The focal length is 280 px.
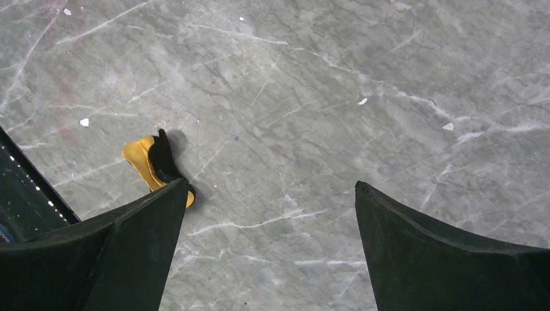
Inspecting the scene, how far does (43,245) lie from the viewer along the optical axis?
0.07 m

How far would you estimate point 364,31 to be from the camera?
0.776 ft

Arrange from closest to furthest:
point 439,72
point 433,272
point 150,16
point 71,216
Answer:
1. point 433,272
2. point 439,72
3. point 150,16
4. point 71,216

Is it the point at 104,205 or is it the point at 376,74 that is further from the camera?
the point at 104,205

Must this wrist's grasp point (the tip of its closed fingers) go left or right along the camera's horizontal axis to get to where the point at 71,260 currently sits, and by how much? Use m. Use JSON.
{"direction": "left", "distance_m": 0.045}

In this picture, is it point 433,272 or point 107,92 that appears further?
point 107,92

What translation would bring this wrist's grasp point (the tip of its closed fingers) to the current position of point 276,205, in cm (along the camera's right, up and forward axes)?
(0.3, -2.7, 10.6)

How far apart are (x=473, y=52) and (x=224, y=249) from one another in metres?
0.28

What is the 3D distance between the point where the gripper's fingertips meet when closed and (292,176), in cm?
10.4

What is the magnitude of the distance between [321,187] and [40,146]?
0.28 meters

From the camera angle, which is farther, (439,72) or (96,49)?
(96,49)

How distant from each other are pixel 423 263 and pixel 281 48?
0.21m

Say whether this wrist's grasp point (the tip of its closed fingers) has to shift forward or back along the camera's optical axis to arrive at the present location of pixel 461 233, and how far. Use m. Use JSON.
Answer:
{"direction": "back", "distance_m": 0.067}

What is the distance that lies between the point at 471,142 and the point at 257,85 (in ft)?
0.62

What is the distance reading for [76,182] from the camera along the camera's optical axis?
278 millimetres

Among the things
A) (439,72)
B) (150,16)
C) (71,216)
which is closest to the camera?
(439,72)

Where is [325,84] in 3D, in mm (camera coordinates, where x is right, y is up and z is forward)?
(39, 60, 243)

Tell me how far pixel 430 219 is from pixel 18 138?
14.59 inches

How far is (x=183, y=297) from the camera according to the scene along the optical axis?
0.27m

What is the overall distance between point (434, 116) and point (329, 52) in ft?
0.34

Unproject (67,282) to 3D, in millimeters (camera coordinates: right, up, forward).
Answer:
(-51, -31, 67)

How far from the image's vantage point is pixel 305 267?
0.26 m

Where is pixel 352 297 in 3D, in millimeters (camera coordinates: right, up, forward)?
(65, -130, 253)

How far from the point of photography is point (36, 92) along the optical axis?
0.28 m

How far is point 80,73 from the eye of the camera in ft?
0.89

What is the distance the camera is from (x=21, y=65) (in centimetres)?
27.7

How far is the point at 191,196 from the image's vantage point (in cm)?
26.2
